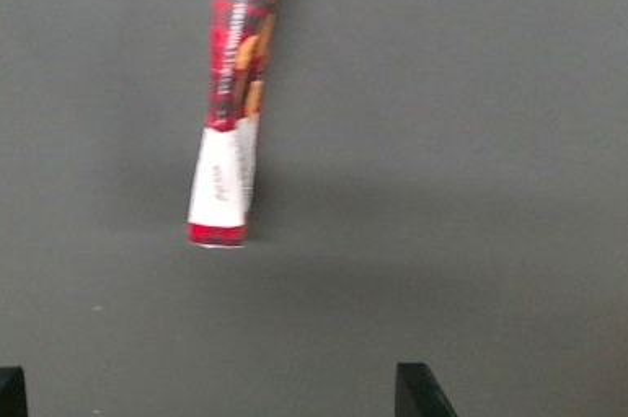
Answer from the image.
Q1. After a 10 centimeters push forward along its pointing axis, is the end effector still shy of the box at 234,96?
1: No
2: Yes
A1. 2

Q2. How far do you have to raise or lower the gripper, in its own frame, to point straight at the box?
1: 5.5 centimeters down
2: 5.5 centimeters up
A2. 2

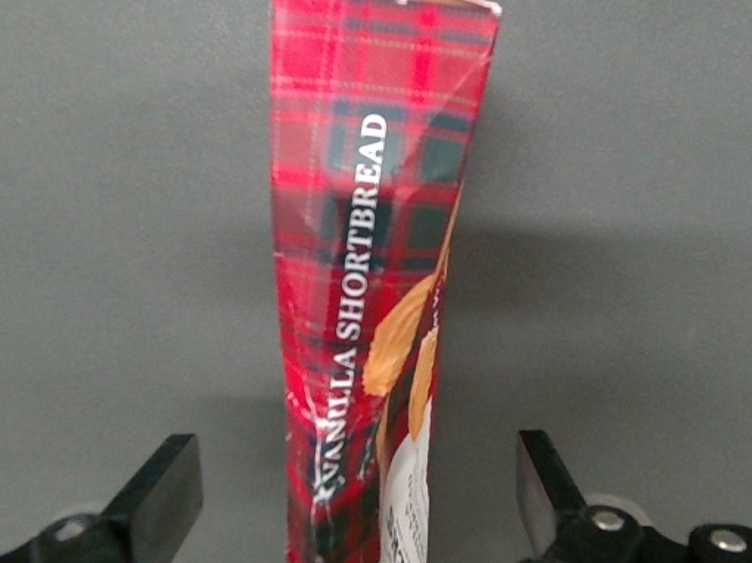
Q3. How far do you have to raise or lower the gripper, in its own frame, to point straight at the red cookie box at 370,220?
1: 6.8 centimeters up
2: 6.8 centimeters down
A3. 1

